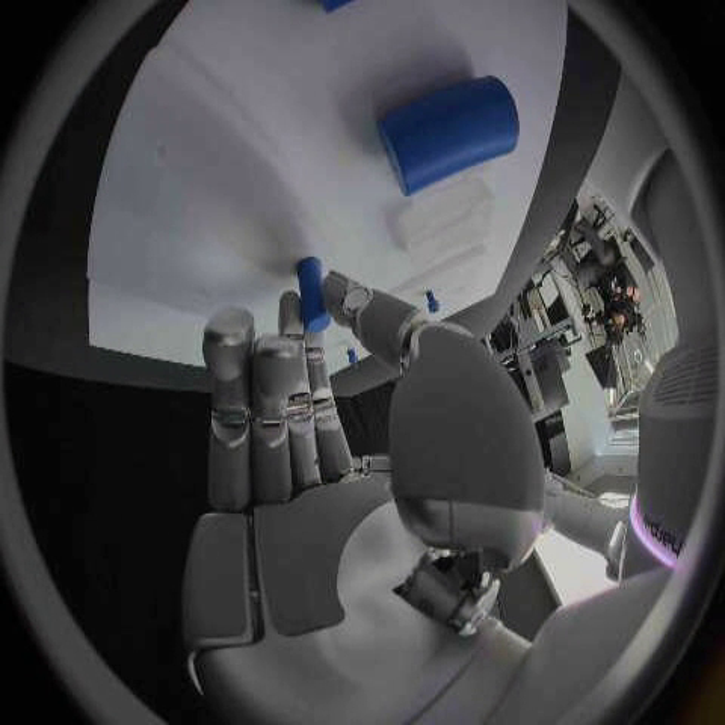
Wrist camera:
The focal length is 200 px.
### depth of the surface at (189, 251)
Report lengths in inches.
3.7 in

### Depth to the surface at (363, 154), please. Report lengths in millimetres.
86 mm

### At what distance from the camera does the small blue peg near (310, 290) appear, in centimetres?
11.8 cm

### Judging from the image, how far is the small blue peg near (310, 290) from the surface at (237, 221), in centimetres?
5.6 cm

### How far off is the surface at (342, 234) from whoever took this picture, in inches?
5.1 in

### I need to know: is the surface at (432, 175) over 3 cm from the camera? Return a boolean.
true

